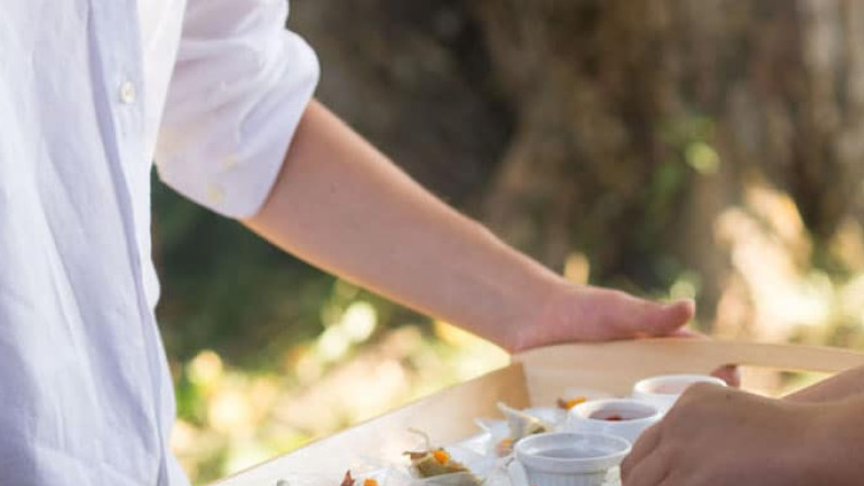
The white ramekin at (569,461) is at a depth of 178 cm.
